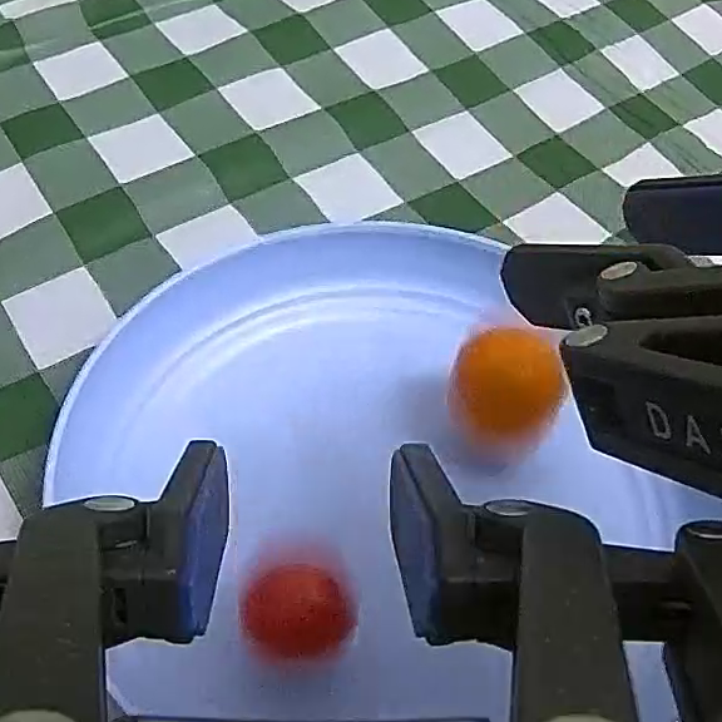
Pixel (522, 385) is 4.2cm above the table.
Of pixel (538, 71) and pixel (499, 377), pixel (538, 71) is lower.
